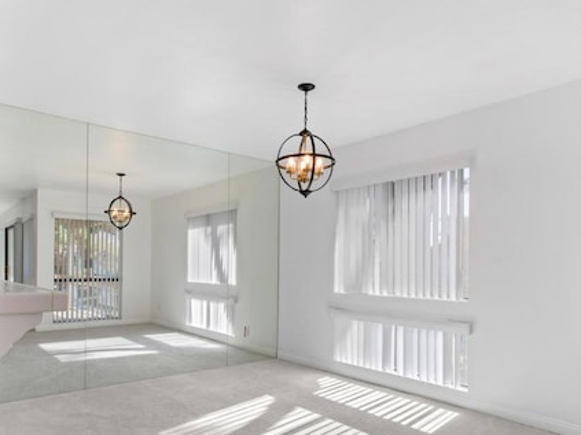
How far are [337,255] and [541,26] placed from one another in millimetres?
3032

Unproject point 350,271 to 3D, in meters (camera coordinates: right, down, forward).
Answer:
(0.66, 0.60, 5.07)

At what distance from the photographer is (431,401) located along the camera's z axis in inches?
160

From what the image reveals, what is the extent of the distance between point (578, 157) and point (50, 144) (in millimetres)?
4354

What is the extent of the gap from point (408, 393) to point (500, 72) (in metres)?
2.87

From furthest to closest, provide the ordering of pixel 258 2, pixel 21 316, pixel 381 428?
1. pixel 381 428
2. pixel 258 2
3. pixel 21 316

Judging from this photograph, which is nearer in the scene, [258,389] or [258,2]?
[258,2]

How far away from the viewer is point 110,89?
3.61 m

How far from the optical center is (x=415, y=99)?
383 cm

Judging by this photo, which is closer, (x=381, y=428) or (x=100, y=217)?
(x=381, y=428)

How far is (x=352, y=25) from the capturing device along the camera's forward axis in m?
2.70

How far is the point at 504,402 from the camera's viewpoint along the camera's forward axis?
145 inches

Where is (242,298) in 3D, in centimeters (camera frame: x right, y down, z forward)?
(-58, 97, 544)

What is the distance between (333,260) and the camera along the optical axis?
5220 millimetres

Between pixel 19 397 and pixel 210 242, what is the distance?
242cm

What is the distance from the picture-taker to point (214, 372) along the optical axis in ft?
16.3

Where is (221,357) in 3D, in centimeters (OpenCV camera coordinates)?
(-80, 163, 522)

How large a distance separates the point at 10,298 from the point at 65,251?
8.73 ft

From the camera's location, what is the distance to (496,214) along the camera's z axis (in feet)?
12.7

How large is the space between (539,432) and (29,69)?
4502mm

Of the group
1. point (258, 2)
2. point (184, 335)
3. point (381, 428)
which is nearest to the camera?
point (258, 2)

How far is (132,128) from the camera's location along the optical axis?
15.2ft

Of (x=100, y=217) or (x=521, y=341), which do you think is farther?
(x=100, y=217)
